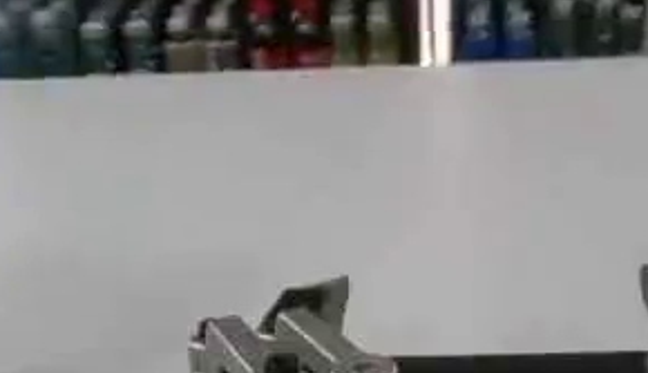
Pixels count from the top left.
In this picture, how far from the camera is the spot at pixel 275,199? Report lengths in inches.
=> About 18 in from the camera.
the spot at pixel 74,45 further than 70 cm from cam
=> Yes
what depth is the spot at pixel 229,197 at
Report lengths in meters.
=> That's 0.45 m.
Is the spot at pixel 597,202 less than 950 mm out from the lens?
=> Yes
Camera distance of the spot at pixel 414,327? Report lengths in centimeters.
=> Close to 34 cm.
